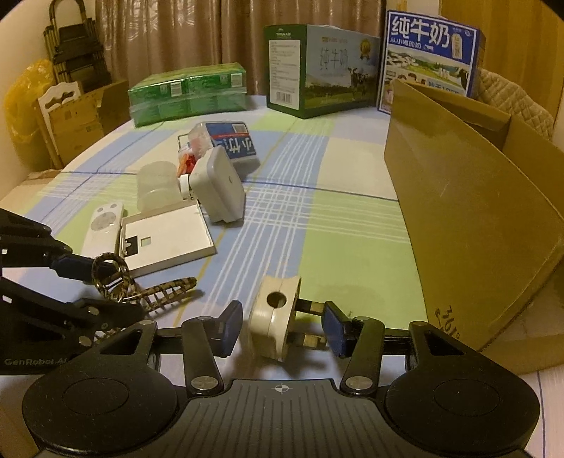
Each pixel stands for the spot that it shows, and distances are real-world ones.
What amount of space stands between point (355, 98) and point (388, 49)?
0.519 ft

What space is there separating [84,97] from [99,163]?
0.873m

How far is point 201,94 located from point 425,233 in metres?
0.518

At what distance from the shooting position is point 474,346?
10.3 cm

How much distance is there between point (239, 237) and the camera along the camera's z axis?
24.2 cm

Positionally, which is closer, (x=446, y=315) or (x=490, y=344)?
(x=490, y=344)

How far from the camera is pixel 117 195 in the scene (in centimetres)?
30.1

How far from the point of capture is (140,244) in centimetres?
23.1

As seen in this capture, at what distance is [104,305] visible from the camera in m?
0.129

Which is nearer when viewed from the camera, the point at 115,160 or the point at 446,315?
the point at 446,315

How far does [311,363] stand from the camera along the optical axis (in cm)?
15.4

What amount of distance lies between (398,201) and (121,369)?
30.9cm

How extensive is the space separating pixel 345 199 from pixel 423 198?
0.101 meters

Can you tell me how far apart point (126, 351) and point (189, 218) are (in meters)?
0.203

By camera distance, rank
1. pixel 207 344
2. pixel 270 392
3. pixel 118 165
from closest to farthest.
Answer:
pixel 270 392
pixel 207 344
pixel 118 165

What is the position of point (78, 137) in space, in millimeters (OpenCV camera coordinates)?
(-981, -512, 911)

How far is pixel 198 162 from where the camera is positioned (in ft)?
0.802

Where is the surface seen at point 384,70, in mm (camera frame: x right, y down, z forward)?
(247, -421, 504)

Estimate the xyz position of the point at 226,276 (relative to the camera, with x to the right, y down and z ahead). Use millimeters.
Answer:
(-44, 26, 208)

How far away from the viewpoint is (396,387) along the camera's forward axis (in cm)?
5.3

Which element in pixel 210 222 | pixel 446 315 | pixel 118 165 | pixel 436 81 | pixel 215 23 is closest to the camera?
pixel 446 315

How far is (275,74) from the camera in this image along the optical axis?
18.87 inches

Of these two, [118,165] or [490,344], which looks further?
[118,165]
